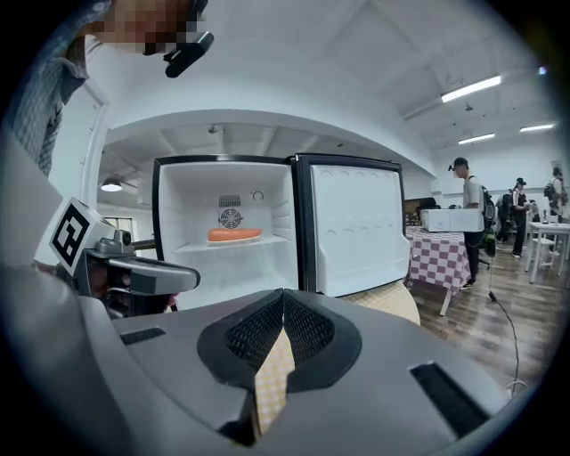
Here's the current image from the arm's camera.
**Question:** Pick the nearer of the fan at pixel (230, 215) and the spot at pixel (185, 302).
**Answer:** the spot at pixel (185, 302)

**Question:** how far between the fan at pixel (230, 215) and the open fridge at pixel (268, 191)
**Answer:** 0.194 m

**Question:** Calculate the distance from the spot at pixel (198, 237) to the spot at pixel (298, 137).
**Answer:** 3.559 m

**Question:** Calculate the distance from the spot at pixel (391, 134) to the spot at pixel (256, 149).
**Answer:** 3.299 m

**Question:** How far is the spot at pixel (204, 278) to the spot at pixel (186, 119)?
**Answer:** 1.499 m

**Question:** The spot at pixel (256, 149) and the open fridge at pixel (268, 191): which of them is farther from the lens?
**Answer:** the spot at pixel (256, 149)

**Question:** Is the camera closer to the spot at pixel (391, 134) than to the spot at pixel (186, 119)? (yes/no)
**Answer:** no

